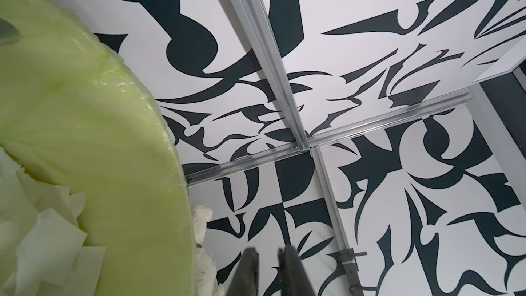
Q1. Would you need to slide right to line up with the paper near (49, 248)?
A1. No.

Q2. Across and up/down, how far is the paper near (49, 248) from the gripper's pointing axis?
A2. Left by 170 mm; down by 81 mm.

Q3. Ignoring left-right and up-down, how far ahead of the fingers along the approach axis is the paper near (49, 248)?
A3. 67 mm.

